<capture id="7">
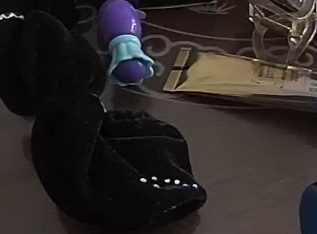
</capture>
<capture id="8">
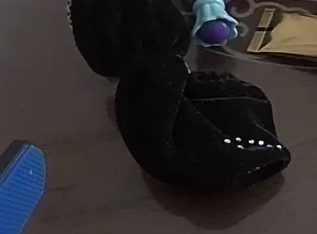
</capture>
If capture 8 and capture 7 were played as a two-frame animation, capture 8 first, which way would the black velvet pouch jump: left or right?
Left
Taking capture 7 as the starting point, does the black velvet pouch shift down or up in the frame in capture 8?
Up
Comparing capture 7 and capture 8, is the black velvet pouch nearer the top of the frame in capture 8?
Yes
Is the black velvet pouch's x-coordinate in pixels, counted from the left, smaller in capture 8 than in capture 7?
No
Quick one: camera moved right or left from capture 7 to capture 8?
Left
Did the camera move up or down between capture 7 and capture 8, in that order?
Down
